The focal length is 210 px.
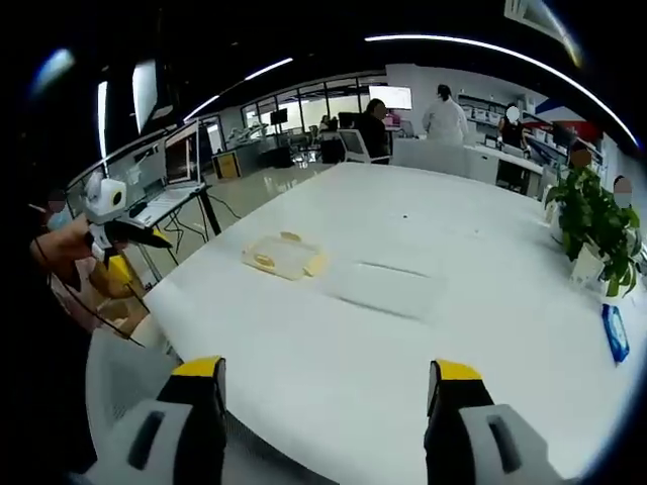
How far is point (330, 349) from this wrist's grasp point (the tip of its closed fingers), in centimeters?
17.7

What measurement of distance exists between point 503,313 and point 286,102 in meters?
5.999

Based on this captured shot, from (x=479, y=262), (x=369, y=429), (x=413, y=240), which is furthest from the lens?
(x=413, y=240)

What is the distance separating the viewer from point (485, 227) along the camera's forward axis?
1.592 feet

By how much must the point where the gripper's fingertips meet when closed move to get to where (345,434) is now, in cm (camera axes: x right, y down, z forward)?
(1.3, 15.1, 5.8)

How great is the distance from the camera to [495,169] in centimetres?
175.5

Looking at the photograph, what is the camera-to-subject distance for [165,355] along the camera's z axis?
27.8cm

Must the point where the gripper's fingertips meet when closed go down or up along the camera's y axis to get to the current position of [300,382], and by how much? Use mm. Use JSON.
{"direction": "down", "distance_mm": 110}

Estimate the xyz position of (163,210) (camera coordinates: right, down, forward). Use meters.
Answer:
(-0.530, -0.158, 0.543)

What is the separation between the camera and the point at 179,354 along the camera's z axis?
11.28 inches

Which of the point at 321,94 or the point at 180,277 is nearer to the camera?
the point at 180,277

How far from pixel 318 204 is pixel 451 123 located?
1.929 meters

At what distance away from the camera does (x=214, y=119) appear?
14.499ft

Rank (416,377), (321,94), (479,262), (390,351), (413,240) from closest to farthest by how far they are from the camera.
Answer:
(416,377)
(390,351)
(479,262)
(413,240)
(321,94)

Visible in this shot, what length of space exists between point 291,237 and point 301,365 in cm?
30.7

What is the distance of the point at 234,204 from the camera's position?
2.847 m

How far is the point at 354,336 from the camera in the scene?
0.981 ft

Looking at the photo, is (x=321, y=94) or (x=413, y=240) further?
(x=321, y=94)

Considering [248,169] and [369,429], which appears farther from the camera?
[248,169]

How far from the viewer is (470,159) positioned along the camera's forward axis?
81.8 centimetres

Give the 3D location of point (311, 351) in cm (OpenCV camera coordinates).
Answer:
(-1.8, 13.4, 28.8)

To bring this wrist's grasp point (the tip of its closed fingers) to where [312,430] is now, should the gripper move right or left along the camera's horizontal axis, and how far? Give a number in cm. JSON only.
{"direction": "left", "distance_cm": 2.5}

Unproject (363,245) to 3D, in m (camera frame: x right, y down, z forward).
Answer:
(0.088, -0.031, 0.481)

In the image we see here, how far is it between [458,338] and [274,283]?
0.346 metres

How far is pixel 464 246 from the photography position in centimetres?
43.2

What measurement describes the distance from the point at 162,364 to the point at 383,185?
0.885 meters

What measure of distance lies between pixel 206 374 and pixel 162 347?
403 mm
